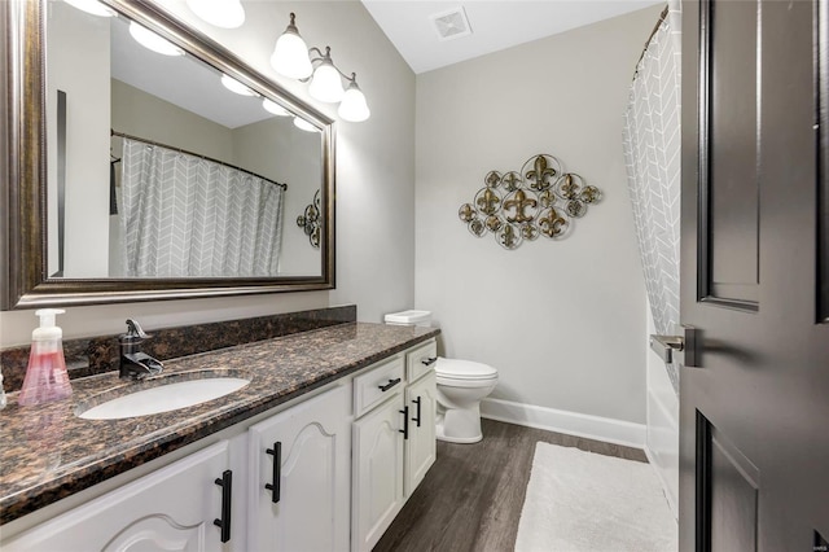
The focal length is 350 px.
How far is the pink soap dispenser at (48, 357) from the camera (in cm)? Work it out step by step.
Endpoints: (45, 308), (45, 404)
Real span ≈ 20.4 cm
Apparent span = 404 - 308 = 96 px
Depth = focal length * real span / apparent span = 350 * 20.4 / 96 = 74.4 cm
